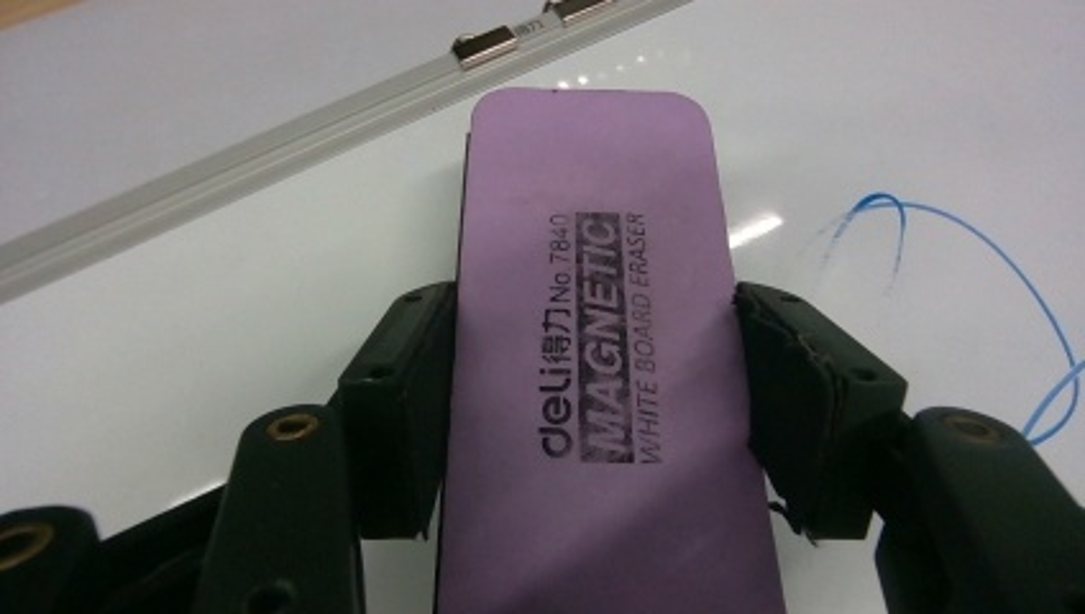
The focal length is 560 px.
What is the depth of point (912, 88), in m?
0.152
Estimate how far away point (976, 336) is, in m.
0.123
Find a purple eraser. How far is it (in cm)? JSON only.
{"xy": [605, 520], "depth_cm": 7.8}
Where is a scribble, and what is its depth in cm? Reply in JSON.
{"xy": [879, 200], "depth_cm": 13.9}
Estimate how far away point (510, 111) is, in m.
0.106
